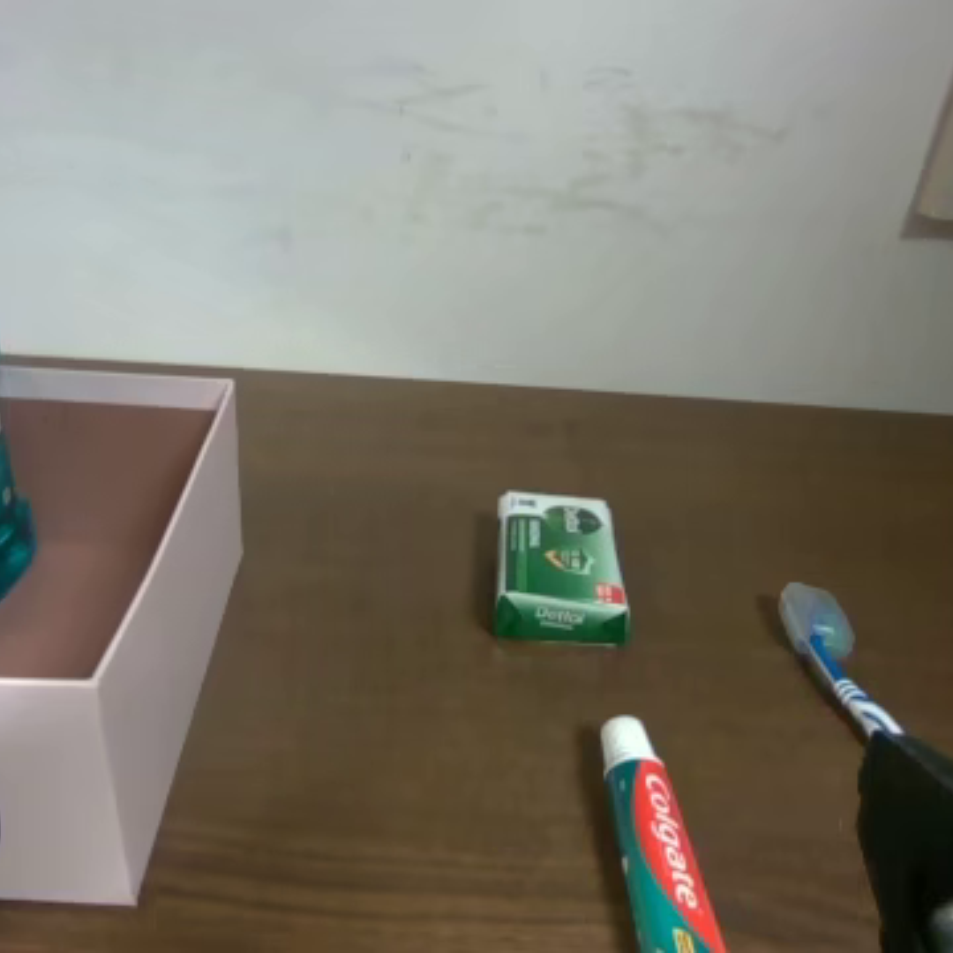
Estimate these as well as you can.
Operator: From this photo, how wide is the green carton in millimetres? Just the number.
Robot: 53
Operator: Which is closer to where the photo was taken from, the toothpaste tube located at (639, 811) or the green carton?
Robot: toothpaste tube
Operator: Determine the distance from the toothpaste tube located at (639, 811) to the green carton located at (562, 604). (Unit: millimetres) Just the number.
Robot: 103
